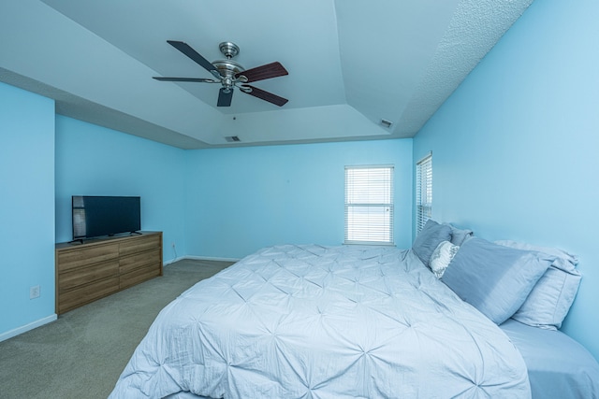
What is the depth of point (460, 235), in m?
2.061
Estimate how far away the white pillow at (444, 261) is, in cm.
191.8
